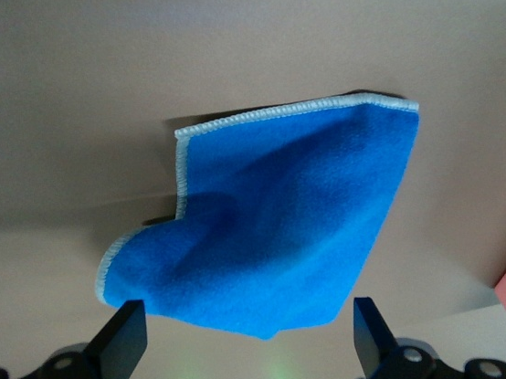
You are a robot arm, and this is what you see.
> Determine the axial distance between the fingertips and the blue cloth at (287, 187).
1) 0.2 inches
2) 2.1 inches
3) 1.0 inches
4) 0.5 inches
3
> how much left or right till im lined up with the blue cloth
(in inches)
0.7 inches to the right
